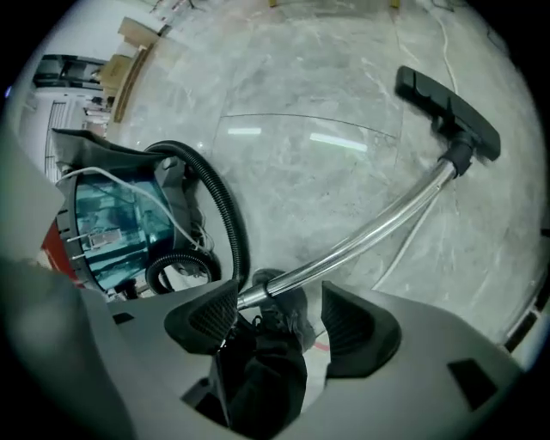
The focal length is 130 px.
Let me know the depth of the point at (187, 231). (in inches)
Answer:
around 12.6 in
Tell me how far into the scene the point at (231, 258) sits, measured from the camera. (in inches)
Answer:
around 12.8 in
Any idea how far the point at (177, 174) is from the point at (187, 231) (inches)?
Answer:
around 6.1 in
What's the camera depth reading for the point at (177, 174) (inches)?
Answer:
around 10.3 in
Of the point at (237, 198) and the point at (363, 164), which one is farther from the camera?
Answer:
the point at (237, 198)
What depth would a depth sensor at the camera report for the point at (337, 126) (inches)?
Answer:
around 7.0 in
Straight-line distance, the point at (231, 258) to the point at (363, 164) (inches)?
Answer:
around 13.8 in
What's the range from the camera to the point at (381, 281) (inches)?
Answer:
around 7.3 in
